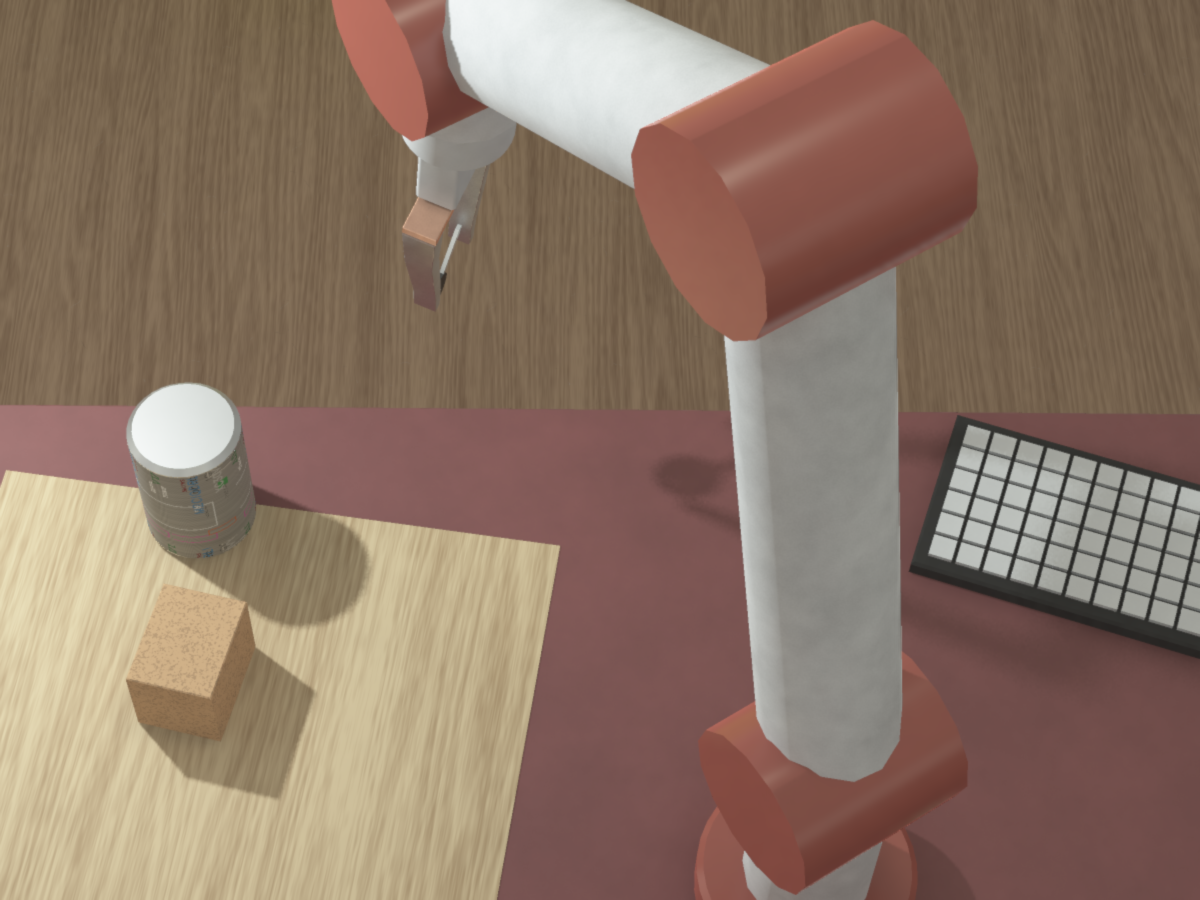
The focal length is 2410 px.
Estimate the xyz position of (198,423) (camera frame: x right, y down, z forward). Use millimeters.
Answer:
(-260, -17, 1561)

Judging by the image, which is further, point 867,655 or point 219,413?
point 219,413

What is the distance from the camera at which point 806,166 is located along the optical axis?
1005 mm

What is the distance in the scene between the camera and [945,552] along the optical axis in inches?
64.18

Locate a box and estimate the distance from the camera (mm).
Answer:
[191,662], 1520 mm

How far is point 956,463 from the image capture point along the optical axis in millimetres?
1670

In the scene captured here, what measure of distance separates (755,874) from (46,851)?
0.446 m

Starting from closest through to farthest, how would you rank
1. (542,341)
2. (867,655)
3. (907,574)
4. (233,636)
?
(867,655) < (233,636) < (907,574) < (542,341)

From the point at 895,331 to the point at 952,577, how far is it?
0.536 m

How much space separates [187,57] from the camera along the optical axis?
291.7cm

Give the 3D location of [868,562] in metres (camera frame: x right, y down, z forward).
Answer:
(0.133, 0.056, 1.191)

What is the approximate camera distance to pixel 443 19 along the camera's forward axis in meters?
1.250

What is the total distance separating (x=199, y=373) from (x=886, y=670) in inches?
60.30

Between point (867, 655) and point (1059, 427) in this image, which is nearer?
point (867, 655)

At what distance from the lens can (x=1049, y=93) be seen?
2.919 meters

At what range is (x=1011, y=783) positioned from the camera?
155.6 cm

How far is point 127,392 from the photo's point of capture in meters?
2.645

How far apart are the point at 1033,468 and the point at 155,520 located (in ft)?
1.971
